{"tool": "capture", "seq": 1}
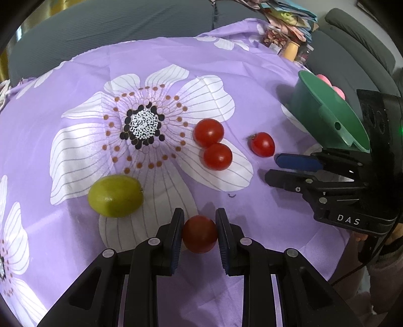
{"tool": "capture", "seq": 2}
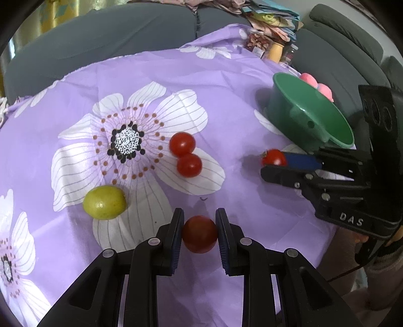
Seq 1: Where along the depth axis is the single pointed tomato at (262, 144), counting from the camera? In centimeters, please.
About 16.3 cm
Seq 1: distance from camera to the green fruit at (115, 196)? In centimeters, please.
About 9.9 cm
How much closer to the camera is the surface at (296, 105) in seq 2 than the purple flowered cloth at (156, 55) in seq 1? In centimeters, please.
6.4 cm
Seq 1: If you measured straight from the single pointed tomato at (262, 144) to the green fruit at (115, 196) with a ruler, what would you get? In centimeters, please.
About 15.2 cm
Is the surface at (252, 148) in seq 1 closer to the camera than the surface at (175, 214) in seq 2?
No
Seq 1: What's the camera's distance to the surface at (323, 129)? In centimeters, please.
About 16.6 cm
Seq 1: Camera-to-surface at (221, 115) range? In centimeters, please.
About 18.4 cm
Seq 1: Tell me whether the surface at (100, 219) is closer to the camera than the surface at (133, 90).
Yes
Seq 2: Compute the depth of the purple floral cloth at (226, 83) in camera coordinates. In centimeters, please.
About 29.3 cm
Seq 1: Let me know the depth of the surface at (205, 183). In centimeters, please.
About 15.0 cm
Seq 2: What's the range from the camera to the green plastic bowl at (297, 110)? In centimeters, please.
About 17.5 cm
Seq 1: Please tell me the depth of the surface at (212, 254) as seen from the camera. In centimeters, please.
About 11.6 cm
